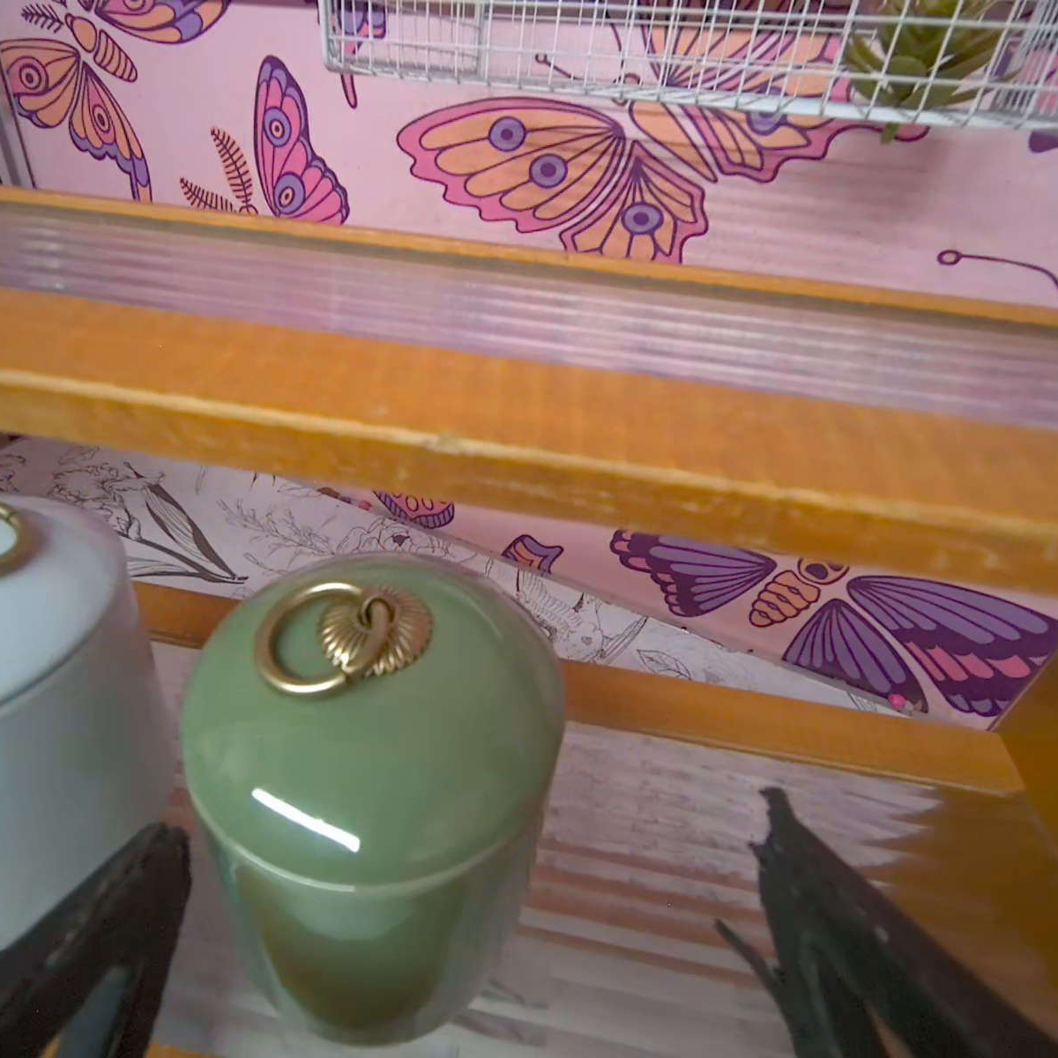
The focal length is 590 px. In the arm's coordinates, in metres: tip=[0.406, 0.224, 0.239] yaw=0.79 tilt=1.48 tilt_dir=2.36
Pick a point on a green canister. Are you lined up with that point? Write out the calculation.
Green canister: pixel (374, 711)
Spot straight below the gripper: (471, 865)
Gap right in the picture: about -0.018 m
Gap up in the picture: about 0.016 m
Picture right, in the arm's axes = (cos(yaw), sin(yaw)) = (cos(0.79), sin(0.79)) = (0.704, 0.710)
Picture up, in the arm's axes = (-sin(yaw), cos(yaw)) = (-0.710, 0.704)
Move = gap right * picture right + gap up * picture up = -0.018 * (0.704, 0.710) + 0.016 * (-0.710, 0.704) = (-0.024, -0.002) m
New position = tip + move = (0.406, 0.224) + (-0.024, -0.002) = (0.382, 0.222) m
Distance to move = sqrt((-0.024)^2 + (-0.002)^2) = 0.024 m
Lined up (within 0.02 m)? 0.024 >= 0.02, so no
